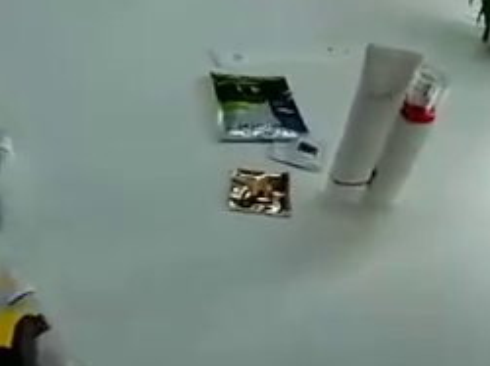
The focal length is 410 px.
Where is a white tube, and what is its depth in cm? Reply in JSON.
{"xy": [387, 77], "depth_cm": 36.0}
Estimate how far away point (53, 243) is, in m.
0.326
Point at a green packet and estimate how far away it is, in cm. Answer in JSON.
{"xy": [261, 112], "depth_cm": 55.1}
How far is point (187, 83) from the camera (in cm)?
58.1
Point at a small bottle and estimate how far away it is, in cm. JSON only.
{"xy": [418, 112], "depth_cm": 39.2}
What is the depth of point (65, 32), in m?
0.635
